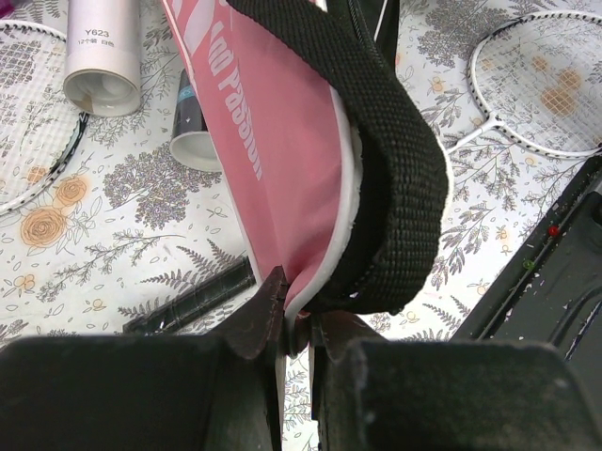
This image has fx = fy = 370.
Operator: How far off is the point at [532, 276] from whoever took this picture? Report lengths in centimetres. Answer in JSON.
Robot: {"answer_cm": 34.7}
Operator: How far off is the point at [488, 295] from whoever took this picture? Report lengths in centimetres. Answer in JSON.
Robot: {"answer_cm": 33.9}
Operator: How far off is the point at [456, 36] from whoever took this picture? Report lengths in centimetres. Answer in JSON.
Robot: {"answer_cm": 44.7}
Operator: How far off is the point at [498, 119] from whoever took this picture? Report lengths in centimetres. Answer in JSON.
Robot: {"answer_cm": 39.7}
Operator: How far off is the point at [198, 323] from whoever took this picture? Report lengths in centimetres. Answer in JSON.
Robot: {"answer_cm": 31.2}
Operator: How far off is the point at [559, 92] from whoever took this picture? Report lengths in centimetres. Answer in JSON.
Robot: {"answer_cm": 42.6}
Operator: Give the depth of the point at [163, 38] relative to the camera. Report lengths in centimetres. Answer in JSON.
Robot: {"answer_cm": 41.7}
